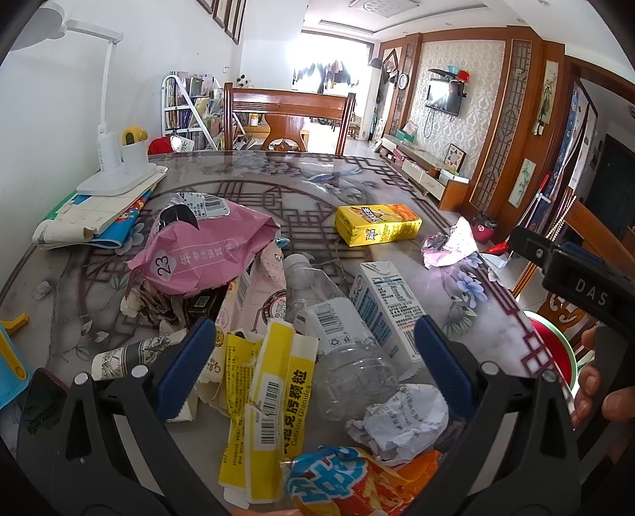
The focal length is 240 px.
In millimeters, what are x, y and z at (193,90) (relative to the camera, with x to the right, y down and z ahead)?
(-667, -867, 1007)

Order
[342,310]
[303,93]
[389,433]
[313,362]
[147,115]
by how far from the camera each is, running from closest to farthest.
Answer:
1. [389,433]
2. [313,362]
3. [342,310]
4. [303,93]
5. [147,115]

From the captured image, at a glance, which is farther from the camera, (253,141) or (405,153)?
(405,153)

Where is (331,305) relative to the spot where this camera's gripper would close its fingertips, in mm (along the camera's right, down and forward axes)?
(13, 10, 61)

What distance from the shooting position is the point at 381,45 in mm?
3811

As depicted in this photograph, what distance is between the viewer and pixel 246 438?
102 millimetres

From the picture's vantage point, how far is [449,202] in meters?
2.419

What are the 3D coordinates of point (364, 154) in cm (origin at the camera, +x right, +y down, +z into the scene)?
(78.5, -152.9, 371.5)

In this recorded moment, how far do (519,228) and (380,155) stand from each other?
4.117 metres

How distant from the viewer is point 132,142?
1.180 ft

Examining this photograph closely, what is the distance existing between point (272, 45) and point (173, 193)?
3.611m

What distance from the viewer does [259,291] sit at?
209 mm

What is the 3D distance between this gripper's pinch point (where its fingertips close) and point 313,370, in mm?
50

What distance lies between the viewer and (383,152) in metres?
3.710

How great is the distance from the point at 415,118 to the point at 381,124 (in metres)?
1.053

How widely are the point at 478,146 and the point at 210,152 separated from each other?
2.789 metres

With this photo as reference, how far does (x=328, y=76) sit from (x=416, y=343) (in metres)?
5.347

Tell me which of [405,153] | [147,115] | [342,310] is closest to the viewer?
[342,310]

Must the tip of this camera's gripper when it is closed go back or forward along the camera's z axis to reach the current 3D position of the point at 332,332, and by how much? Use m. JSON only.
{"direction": "forward", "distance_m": 0.037}

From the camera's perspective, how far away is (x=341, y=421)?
16.0 centimetres

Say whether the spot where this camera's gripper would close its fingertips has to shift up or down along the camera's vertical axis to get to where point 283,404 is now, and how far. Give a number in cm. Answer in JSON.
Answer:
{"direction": "down", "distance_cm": 6.1}

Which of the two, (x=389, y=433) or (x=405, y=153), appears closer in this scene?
(x=389, y=433)

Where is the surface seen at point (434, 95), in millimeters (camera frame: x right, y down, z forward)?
(1714, -2209, 2706)

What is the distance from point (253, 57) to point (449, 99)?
2.782 m

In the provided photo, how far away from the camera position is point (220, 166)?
0.548m

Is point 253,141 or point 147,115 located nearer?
point 147,115

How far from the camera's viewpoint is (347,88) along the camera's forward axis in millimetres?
4340
